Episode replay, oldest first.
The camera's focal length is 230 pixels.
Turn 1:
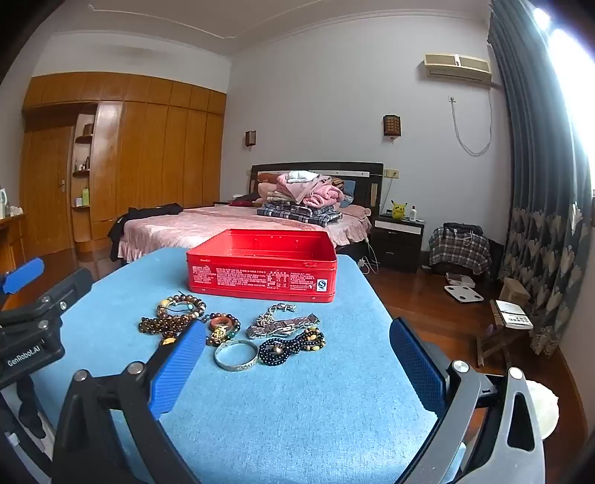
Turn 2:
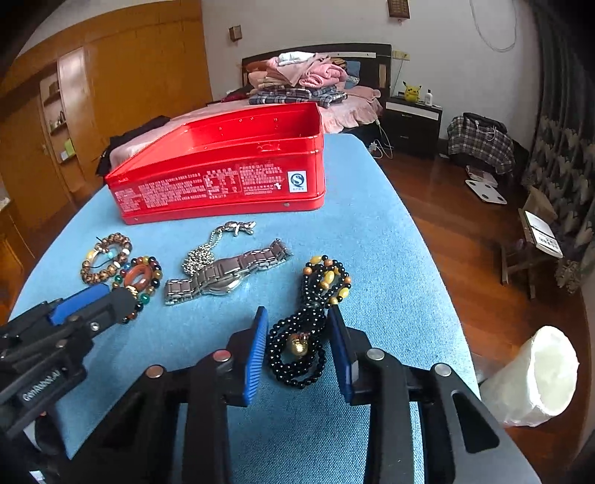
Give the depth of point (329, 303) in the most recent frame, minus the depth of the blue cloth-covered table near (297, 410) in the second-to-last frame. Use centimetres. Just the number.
-3
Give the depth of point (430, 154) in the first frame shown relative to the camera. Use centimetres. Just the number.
195
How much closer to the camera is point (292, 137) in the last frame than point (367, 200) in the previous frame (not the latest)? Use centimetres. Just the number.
203
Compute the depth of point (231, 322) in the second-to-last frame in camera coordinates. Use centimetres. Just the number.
27
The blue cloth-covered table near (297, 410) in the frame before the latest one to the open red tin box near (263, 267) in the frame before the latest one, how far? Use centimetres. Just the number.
22
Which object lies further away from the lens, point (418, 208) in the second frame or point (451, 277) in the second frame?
point (418, 208) in the second frame
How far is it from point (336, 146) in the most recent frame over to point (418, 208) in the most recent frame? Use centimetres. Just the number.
95
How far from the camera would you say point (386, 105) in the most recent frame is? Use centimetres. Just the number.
148
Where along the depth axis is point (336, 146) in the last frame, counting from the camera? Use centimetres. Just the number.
35
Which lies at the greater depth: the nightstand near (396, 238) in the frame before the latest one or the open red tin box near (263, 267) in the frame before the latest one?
nightstand
